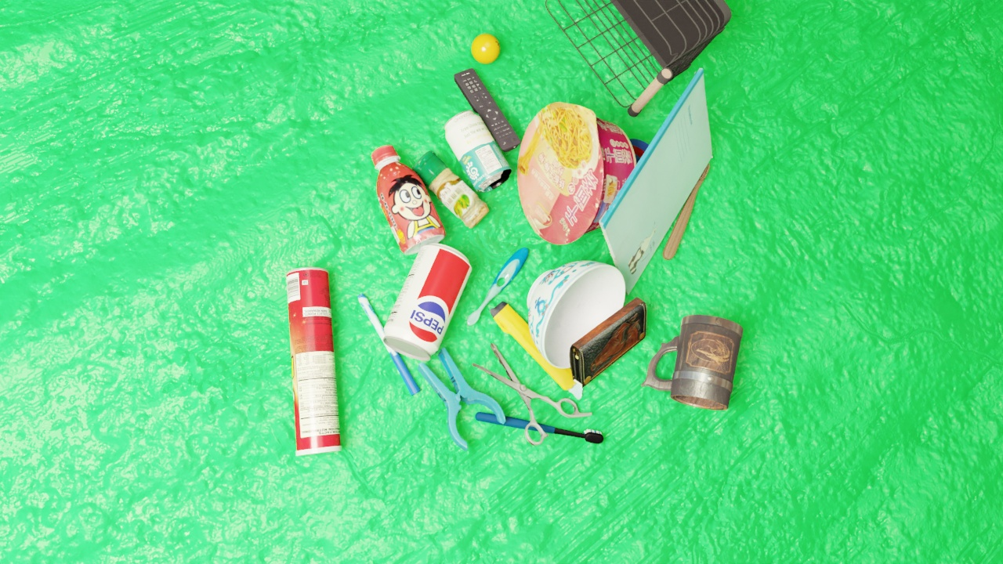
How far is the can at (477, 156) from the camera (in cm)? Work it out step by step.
Edges: (455, 115), (498, 186)
Real size ≈ 11.0 cm
Size in the image = √((498 − 455)² + (186 − 115)²) = 83 px
Focal length ≈ 720 px
Depth = focal length × real size / size in the image = 720 × 11.0 / 83 = 95.4 cm
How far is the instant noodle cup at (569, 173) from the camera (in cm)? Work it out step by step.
Edges: (613, 124), (542, 238)
Real size ≈ 17.5 cm
Size in the image = √((613 − 542)² + (238 − 124)²) = 134 px
Depth = focal length × real size / size in the image = 720 × 17.5 / 134 = 94.0 cm
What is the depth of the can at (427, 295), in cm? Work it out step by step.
Edges: (451, 247), (404, 355)
Real size ≈ 14.4 cm
Size in the image = √((451 − 404)² + (355 − 247)²) = 118 px
Depth = focal length × real size / size in the image = 720 × 14.4 / 118 = 87.9 cm
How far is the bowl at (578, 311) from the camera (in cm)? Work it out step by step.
Edges: (569, 262), (569, 368)
Real size ≈ 13.3 cm
Size in the image = 368 − 262 = 106 px
Depth = focal length × real size / size in the image = 720 × 13.3 / 106 = 90.3 cm
